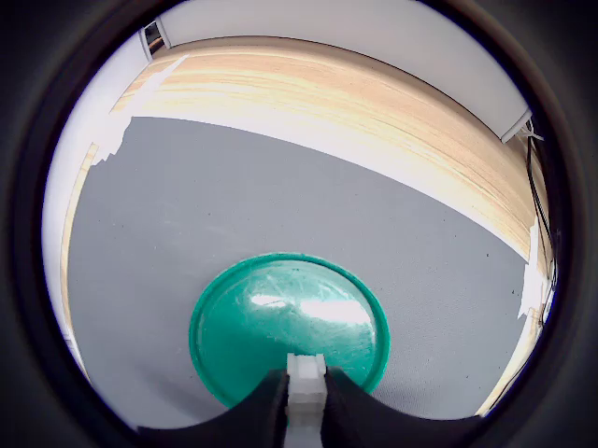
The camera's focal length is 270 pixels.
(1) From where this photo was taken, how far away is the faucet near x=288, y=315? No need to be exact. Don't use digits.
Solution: not in view
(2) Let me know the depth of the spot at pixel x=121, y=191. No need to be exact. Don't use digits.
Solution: twelve centimetres
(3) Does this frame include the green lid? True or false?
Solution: true
